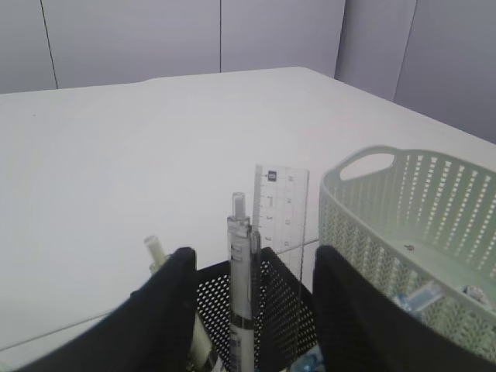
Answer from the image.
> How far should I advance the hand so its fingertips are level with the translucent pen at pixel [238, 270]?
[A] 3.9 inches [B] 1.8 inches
B
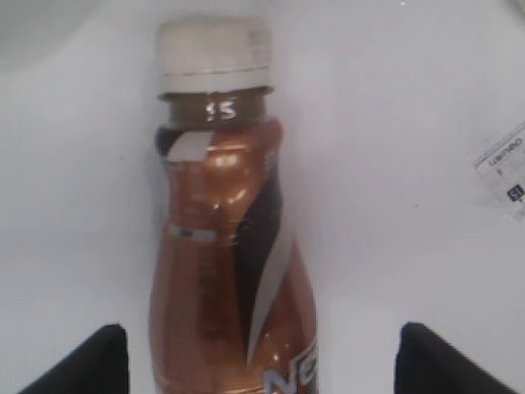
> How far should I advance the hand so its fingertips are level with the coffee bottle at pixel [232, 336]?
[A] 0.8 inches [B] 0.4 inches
A
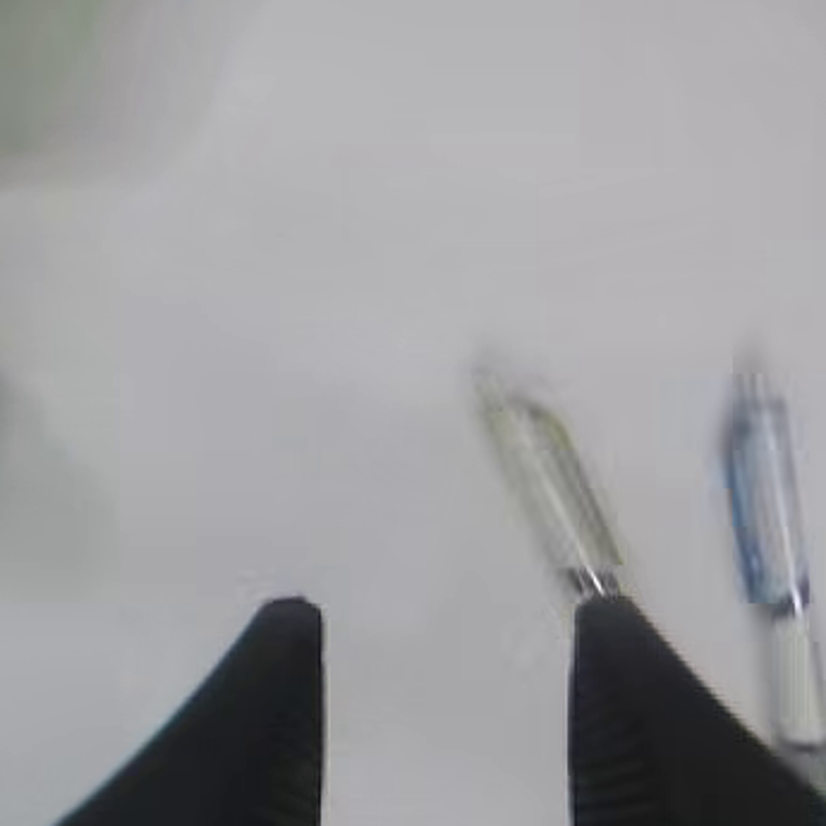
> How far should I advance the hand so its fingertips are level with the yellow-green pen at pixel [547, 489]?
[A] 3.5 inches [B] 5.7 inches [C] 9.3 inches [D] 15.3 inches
B
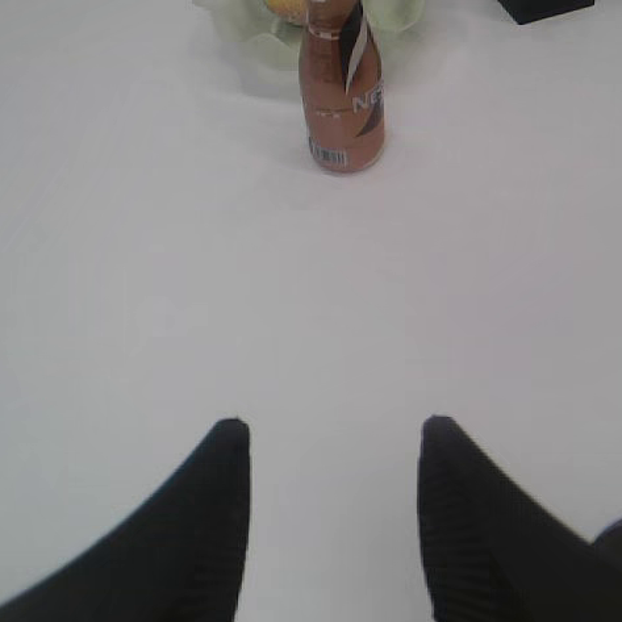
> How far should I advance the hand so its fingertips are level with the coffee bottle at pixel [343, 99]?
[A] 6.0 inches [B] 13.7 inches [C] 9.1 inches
B
